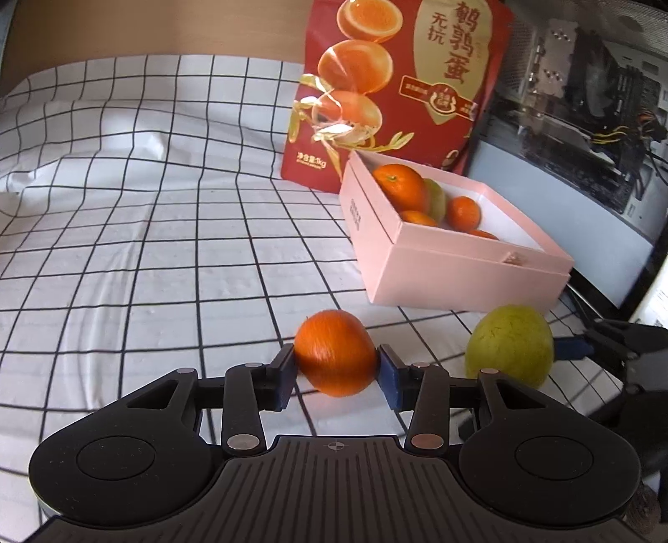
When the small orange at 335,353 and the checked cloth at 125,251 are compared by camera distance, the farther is the checked cloth.
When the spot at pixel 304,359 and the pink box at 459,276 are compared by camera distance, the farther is the pink box at 459,276.
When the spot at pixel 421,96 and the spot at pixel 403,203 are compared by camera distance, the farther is the spot at pixel 421,96.
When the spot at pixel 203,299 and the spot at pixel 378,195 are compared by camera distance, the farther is the spot at pixel 378,195.
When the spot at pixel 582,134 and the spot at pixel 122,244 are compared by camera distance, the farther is the spot at pixel 582,134.
